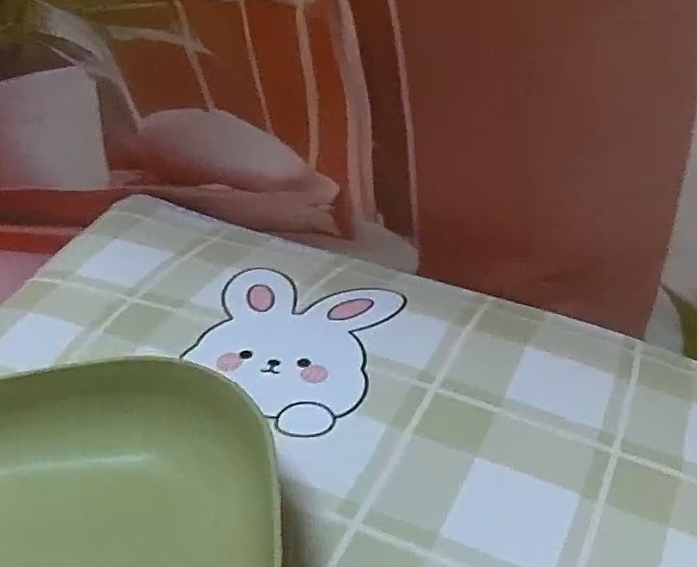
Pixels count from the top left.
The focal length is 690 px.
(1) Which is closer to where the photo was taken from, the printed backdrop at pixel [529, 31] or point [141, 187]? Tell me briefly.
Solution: That would be the printed backdrop at pixel [529, 31].
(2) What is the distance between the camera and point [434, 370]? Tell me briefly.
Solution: 258 mm from the camera.
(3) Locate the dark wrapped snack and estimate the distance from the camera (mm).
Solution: There isn't a dark wrapped snack in this view.
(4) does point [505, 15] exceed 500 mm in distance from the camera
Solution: No.
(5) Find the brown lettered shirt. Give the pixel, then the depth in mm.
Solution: I can't tell, because I don't see any brown lettered shirt.
